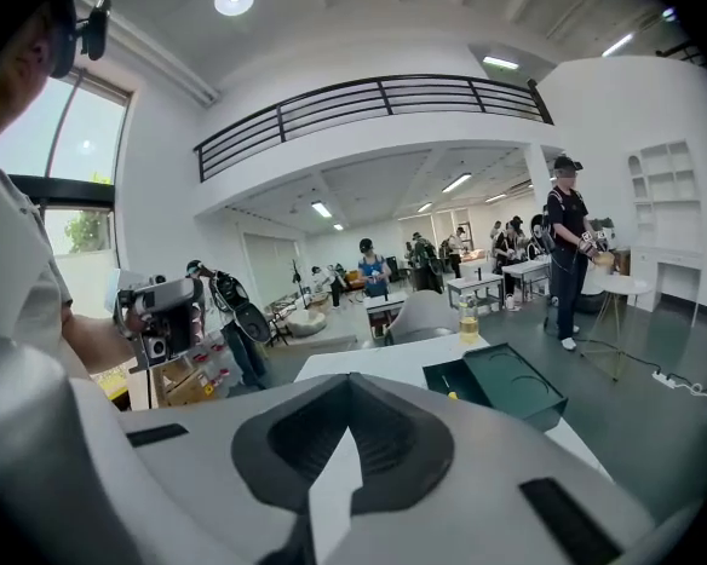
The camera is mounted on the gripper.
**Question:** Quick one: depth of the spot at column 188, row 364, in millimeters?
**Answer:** I'd estimate 1345 millimeters.

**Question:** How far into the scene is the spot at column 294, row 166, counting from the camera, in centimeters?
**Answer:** Somewhere near 202.0 centimeters.

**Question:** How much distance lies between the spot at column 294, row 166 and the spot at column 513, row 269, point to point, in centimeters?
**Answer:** roughly 343.0 centimeters

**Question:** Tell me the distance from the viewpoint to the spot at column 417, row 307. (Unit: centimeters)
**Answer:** Looks like 123.7 centimeters.

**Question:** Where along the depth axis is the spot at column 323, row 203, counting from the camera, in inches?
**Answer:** Around 138.0 inches.

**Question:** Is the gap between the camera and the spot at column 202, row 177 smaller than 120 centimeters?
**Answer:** No.

